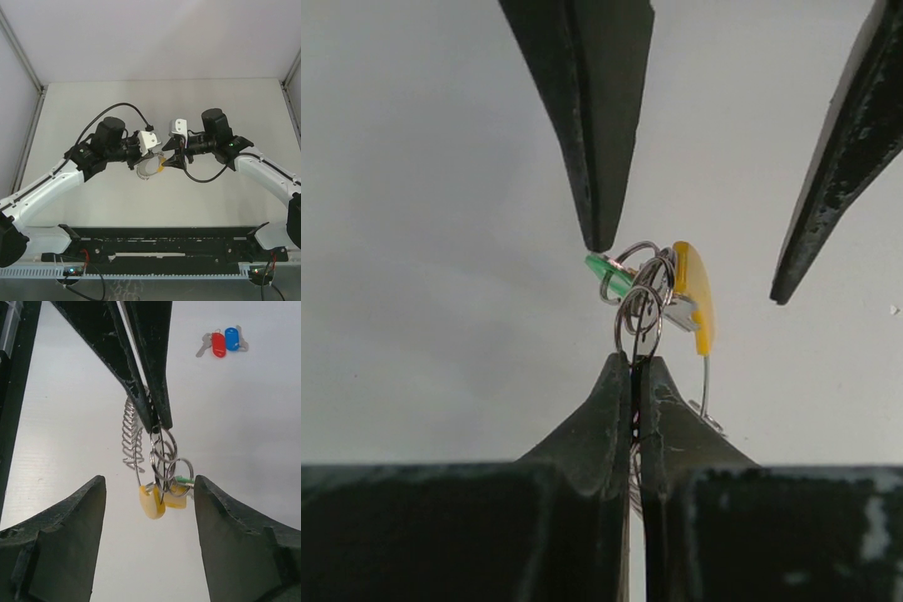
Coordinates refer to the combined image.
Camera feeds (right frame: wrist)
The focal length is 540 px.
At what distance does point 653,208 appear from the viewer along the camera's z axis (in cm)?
35.7

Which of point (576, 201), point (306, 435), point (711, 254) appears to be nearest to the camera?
point (576, 201)

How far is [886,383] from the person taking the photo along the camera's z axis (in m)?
0.303

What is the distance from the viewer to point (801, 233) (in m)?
0.122

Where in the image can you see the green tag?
(602, 267)

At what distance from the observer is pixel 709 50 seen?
0.363 m

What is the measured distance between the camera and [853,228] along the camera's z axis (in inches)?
12.63

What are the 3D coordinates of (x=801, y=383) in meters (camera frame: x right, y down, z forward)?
(0.120, 0.049, 0.316)

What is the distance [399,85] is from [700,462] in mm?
431

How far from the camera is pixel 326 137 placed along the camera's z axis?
437 mm

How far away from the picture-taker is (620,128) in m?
0.139

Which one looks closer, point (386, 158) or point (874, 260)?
point (874, 260)

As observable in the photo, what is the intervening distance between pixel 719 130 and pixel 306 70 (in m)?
0.337

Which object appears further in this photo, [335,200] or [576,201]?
[335,200]

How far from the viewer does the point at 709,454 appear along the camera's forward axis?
0.264 feet

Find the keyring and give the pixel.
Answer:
(660, 301)

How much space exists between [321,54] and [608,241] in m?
0.411

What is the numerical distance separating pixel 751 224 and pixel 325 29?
1.243 ft

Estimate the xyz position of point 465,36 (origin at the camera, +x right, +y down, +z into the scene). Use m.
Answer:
(-0.102, -0.200, 0.417)

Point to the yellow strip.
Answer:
[694, 295]
